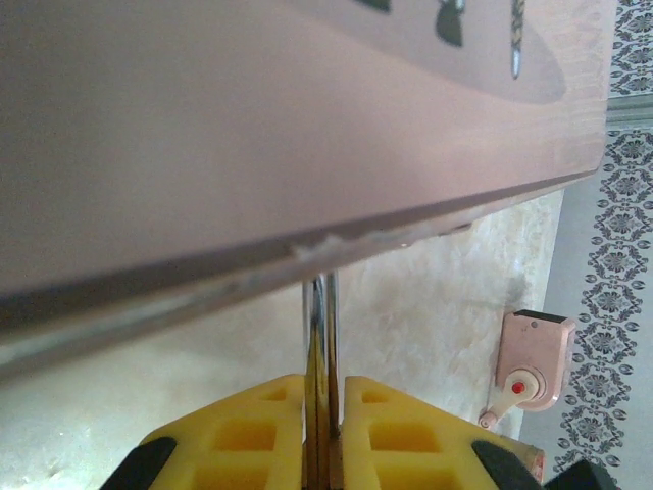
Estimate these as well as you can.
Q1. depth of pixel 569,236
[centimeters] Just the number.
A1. 62.6

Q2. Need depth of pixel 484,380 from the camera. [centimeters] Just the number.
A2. 36.5

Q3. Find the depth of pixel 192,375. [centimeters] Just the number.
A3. 12.2

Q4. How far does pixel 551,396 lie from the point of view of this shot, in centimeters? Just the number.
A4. 35.9

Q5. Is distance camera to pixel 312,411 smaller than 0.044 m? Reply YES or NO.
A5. NO

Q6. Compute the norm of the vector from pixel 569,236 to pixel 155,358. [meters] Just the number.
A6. 0.678

